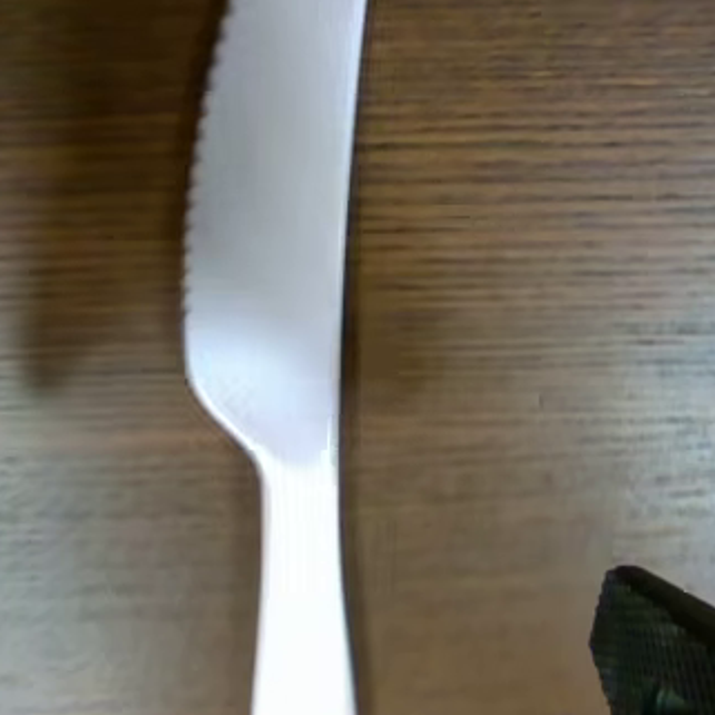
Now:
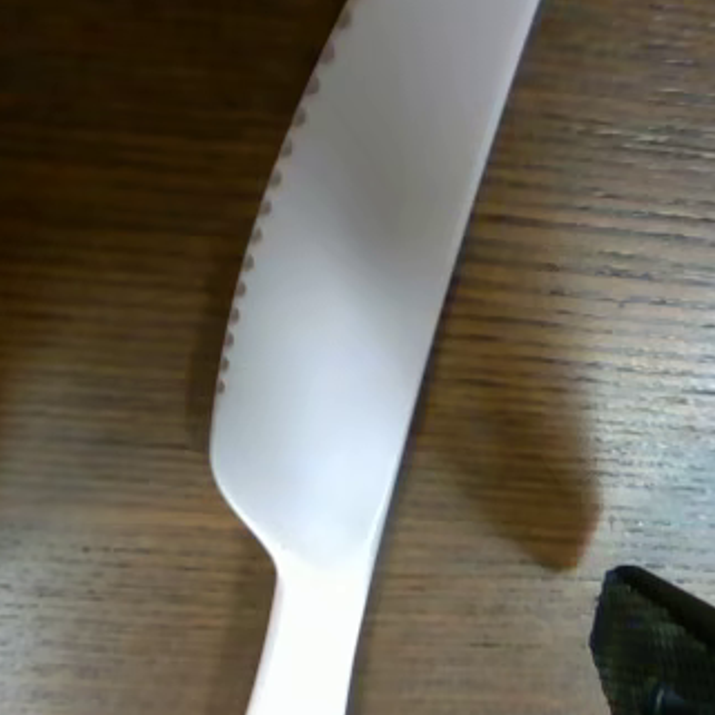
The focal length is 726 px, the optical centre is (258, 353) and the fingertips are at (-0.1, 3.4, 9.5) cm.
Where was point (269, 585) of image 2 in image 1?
[261, 492]
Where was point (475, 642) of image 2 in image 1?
[450, 529]
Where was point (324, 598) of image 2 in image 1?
[305, 502]
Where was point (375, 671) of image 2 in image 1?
[365, 568]
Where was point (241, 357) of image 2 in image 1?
[197, 282]
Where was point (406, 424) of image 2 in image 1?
[341, 331]
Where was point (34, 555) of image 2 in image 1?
[63, 481]
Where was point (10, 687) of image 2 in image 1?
[60, 610]
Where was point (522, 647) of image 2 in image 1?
[493, 529]
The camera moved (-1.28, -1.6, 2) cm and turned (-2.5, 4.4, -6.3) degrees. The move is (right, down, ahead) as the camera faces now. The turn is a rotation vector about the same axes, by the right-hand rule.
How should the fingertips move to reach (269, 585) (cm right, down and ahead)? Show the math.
In image 1: (261, 492)
Lens distortion: small
With the camera's turn undone = (261, 492) rotated by (2.5, -4.4, 6.3) degrees = (192, 456)
Shift in y = 456 - 585 = -129 px
Pixels from centre = 456 - 353 = 103 px
Depth = (focal length * move down - pixels from centre * move ahead) / shift = (726 * (-1.6) - 103 * 2) / (-129) = (-1161.6 - 206) / (-129) = -1367.6 / (-129) = 10.6 cm
Right of the camera = (x - centre x) * depth / focal length = (269 - 258) * 10.6 / 726 = 0.2 cm
Down from the camera = (y - centre y) * depth / focal length = (585 - 353) * 10.6 / 726 = 3.4 cm
Offset = (right, down, depth) - fingertips = (0.2, 3.4, 10.6) - (-0.1, 3.4, 9.5) = (0.3, 0.0, 1.1) cm
Would the fingertips close on that exact spot? maybe
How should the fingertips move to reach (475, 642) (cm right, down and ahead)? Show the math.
In image 1: (450, 529)
Lens distortion: small
With the camera's turn undone = (450, 529) rotated by (2.5, -4.4, 6.3) degrees = (372, 510)
Shift in y = 510 - 642 = -132 px
Pixels from centre = 510 - 353 = 157 px
Depth = (focal length * move down - pixels from centre * move ahead) / shift = (726 * (-1.6) - 157 * 2) / (-132) = (-1161.6 - 314) / (-132) = -1475.6 / (-132) = 11.2 cm
Right of the camera = (x - centre x) * depth / focal length = (475 - 258) * 11.2 / 726 = 3.3 cm
Down from the camera = (y - centre y) * depth / focal length = (642 - 353) * 11.2 / 726 = 4.5 cm
Offset = (right, down, depth) - fingertips = (3.3, 4.5, 11.2) - (-0.1, 3.4, 9.5) = (3.4, 1.1, 1.7) cm
Would the fingertips close on that exact spot? maybe
